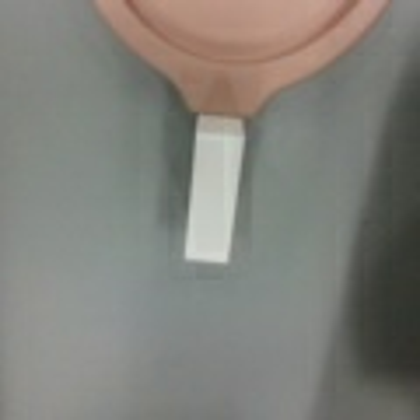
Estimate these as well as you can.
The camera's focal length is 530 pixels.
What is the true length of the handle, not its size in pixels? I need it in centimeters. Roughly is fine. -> close to 6cm
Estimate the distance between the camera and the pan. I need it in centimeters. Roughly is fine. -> 22cm from the camera.
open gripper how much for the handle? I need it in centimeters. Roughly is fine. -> About 2cm.
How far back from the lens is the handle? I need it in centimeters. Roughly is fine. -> Its depth is about 22cm.
